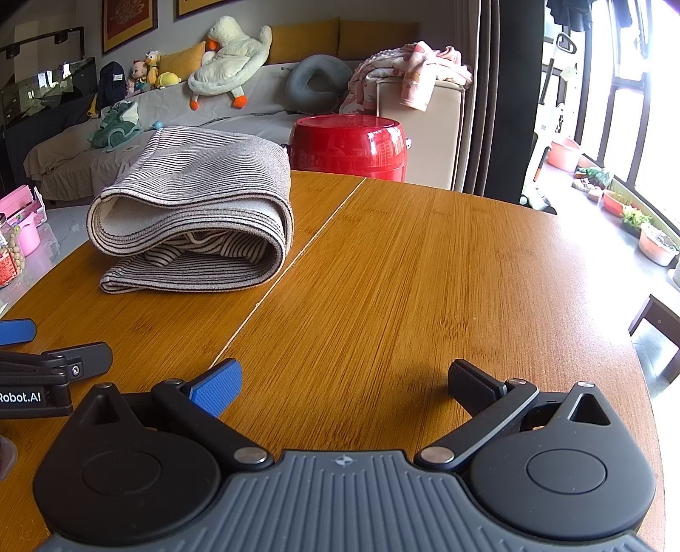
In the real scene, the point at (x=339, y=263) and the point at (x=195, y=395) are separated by 16 cm, point to point.
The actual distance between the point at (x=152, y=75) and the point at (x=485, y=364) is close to 243 cm.
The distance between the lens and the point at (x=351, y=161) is 56 cm.
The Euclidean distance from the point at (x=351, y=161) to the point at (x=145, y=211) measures 45 cm.
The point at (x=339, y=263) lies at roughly 23 cm from the camera.
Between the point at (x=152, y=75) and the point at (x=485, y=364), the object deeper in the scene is the point at (x=152, y=75).
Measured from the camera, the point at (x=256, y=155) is 24 cm away.
